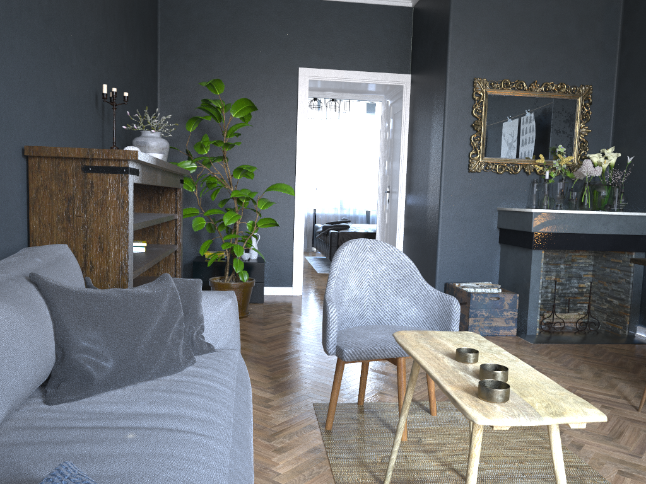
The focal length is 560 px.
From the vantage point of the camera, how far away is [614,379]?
3.26 meters

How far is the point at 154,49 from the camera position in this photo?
17.1 feet

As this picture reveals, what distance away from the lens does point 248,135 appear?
5558 millimetres

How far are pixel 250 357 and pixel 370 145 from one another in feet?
25.7

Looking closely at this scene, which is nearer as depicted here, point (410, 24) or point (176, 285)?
point (176, 285)

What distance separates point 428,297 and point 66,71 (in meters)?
2.12

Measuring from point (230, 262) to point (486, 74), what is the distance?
2751mm

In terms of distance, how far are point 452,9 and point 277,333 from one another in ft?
9.66

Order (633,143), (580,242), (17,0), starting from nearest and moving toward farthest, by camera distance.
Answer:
1. (17,0)
2. (580,242)
3. (633,143)

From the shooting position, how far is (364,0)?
18.2ft

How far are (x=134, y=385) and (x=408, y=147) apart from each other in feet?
14.8

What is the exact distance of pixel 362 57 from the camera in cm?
562

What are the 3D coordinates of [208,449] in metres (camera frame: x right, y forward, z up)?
(-0.27, 1.33, -0.47)

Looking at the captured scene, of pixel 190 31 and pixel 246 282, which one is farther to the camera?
pixel 190 31

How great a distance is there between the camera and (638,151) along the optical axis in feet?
14.7

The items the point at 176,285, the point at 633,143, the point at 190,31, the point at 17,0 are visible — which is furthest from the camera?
the point at 190,31

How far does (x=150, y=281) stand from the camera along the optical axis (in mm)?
3962

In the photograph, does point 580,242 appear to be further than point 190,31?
No

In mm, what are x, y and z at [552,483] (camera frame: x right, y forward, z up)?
(827, 2012, -836)

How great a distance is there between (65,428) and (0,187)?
1.19m

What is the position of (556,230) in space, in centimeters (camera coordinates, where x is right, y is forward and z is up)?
(175, 419, 15)

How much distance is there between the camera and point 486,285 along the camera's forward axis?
4493mm

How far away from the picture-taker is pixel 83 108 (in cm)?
312
